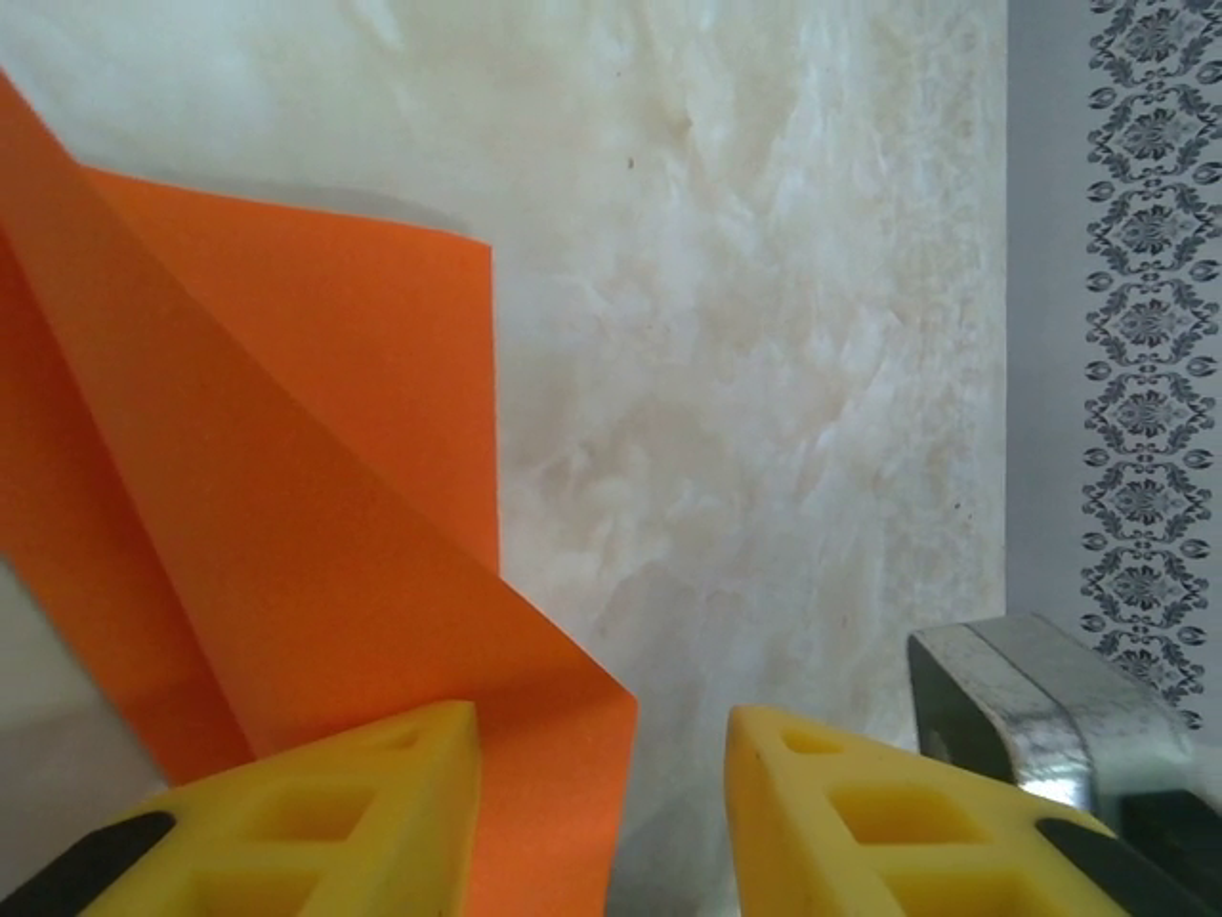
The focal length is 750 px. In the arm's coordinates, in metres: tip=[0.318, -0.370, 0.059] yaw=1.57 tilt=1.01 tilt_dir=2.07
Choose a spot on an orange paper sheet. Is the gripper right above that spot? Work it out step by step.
Orange paper sheet: pixel (249, 425)
Spot straight below the gripper: (521, 714)
Offset right in the image ≈ -0.032 m
Offset up in the image ≈ 0.039 m
Image right, in the arm's axes = (cos(yaw), sin(yaw)) = (cos(1.57), sin(1.57)) = (0.001, 1.000)
Image up, in the arm's axes = (-sin(yaw), cos(yaw)) = (-1.000, 0.001)
Move = offset right × image right + offset up × image up = -0.032 × (0.001, 1.000) + 0.039 × (-1.000, 0.001) = (-0.039, -0.032) m
New position = tip + move = (0.318, -0.370) + (-0.039, -0.032) = (0.279, -0.402) m
Length of the move = √((-0.039)² + (-0.032)²) = 0.050 m
Lined up (within 0.02 m)? 0.050 ≥ 0.02, so no
